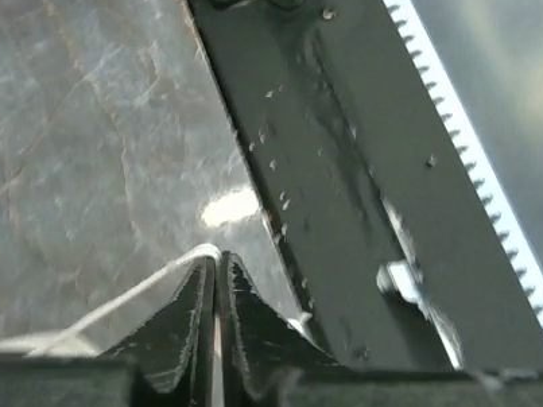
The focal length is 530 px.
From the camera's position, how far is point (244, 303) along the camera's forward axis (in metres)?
0.106

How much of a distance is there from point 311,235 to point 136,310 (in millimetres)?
109

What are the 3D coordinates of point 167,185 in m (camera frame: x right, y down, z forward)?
(-0.062, -0.011, 0.310)

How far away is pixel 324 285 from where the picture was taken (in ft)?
0.990

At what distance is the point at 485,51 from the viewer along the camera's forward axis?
333 mm

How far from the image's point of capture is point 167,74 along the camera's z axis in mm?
323

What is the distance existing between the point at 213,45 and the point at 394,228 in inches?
6.13

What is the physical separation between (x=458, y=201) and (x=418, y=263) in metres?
0.044

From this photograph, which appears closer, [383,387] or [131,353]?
[383,387]

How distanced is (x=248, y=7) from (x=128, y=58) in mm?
82

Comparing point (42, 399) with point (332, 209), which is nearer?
point (42, 399)

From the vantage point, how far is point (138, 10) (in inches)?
13.02

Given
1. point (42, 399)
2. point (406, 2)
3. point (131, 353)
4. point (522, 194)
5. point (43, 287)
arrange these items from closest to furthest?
1. point (42, 399)
2. point (131, 353)
3. point (43, 287)
4. point (522, 194)
5. point (406, 2)

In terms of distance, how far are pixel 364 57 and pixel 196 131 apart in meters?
0.112

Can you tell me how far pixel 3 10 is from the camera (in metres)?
0.327

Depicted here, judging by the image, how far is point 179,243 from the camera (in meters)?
0.303

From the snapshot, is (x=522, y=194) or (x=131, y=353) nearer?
(x=131, y=353)

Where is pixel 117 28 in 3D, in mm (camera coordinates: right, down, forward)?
(-98, -111, 328)

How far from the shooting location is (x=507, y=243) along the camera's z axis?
0.309 m

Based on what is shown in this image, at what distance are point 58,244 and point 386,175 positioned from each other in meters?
0.195

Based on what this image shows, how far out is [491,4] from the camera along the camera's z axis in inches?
13.37

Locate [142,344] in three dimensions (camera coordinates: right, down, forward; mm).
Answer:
(-21, 23, 84)

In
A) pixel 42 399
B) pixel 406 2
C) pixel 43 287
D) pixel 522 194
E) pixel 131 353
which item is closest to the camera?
pixel 42 399
